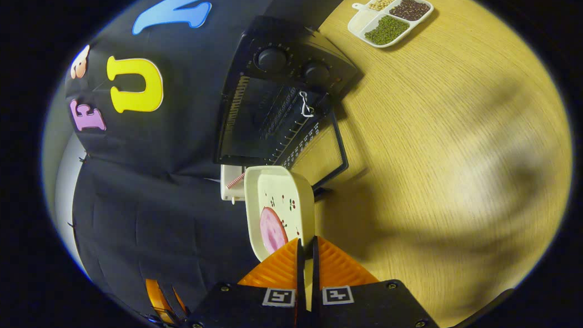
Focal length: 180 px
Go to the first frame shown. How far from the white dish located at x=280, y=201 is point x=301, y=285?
11.3 cm.
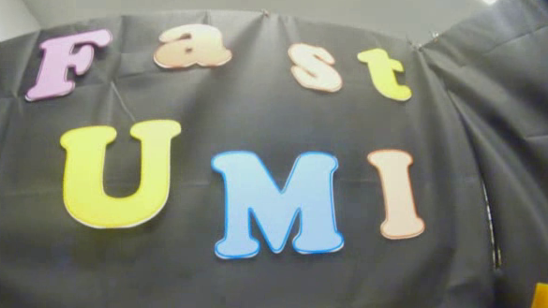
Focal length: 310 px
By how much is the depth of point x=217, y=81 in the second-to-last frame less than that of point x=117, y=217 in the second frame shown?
12.2 cm.
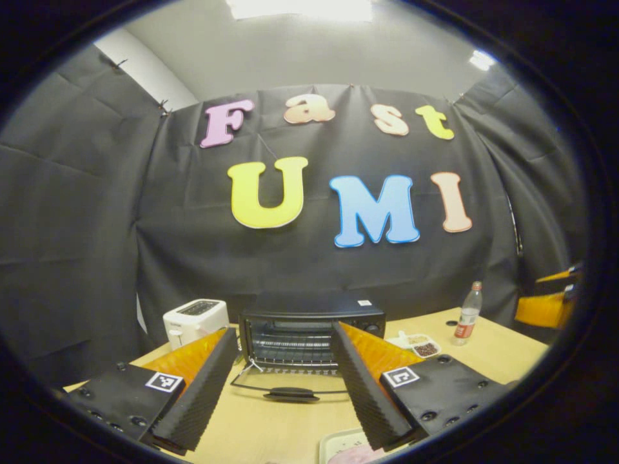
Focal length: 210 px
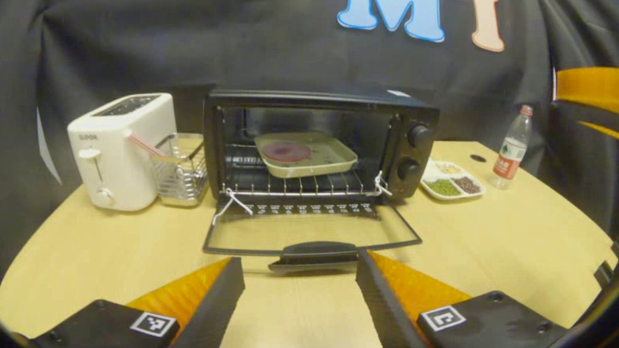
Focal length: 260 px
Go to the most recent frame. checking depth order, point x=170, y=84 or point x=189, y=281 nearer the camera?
Point x=189, y=281.
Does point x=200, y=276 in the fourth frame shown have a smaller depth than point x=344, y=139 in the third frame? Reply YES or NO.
YES.
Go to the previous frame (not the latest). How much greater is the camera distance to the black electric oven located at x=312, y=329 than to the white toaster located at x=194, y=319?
19.2 cm.
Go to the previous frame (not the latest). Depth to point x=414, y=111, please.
89.6 cm.
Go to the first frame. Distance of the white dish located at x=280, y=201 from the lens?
18.4 cm.
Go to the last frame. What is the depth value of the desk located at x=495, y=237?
36.5 cm.
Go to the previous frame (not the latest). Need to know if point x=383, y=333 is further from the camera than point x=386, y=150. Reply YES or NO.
NO.
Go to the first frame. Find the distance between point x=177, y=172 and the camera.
93.1 cm.
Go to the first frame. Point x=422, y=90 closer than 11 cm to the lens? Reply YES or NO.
NO.
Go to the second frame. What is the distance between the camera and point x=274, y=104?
95.1 cm.
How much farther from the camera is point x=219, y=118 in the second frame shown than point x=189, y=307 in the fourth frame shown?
79.5 cm.
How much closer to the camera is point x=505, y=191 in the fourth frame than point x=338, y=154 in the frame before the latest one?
34.0 cm.
